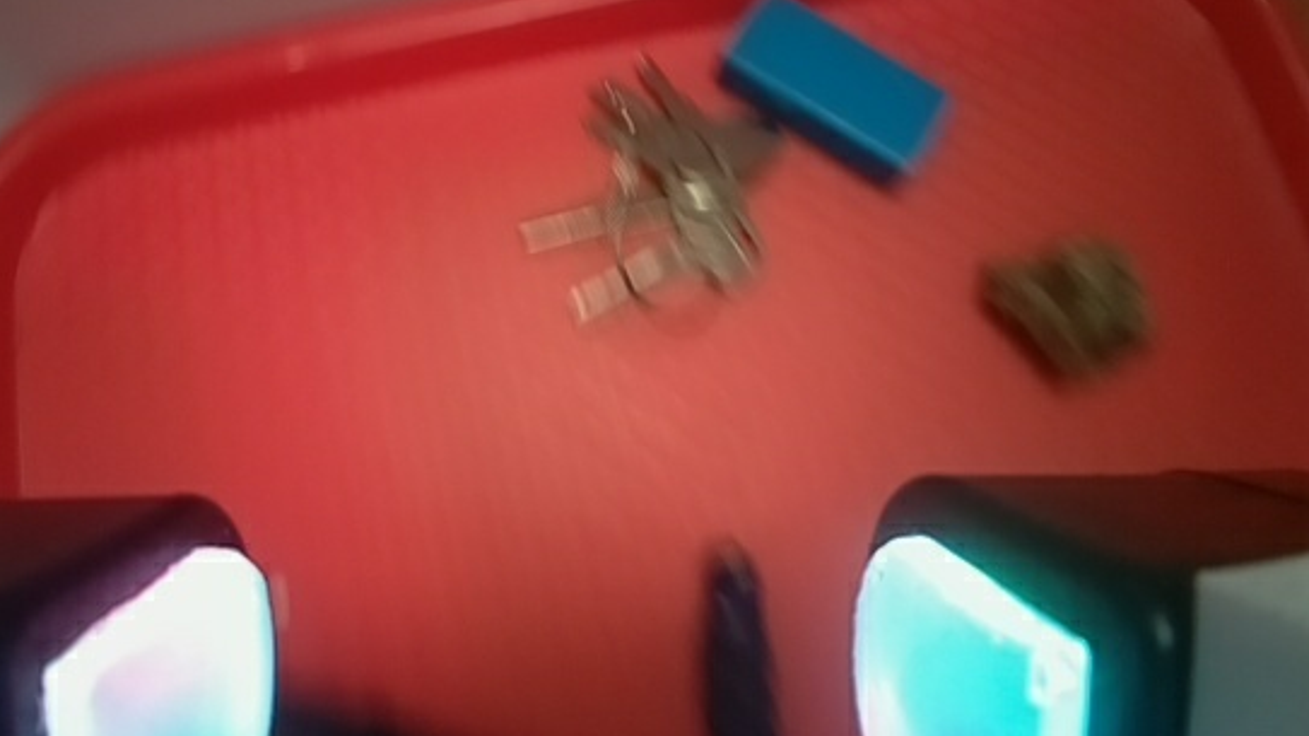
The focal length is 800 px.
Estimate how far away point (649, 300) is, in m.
0.23
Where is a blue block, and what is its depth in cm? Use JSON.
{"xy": [796, 66], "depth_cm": 23.2}
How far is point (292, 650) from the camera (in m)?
0.20
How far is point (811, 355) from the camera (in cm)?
22.1
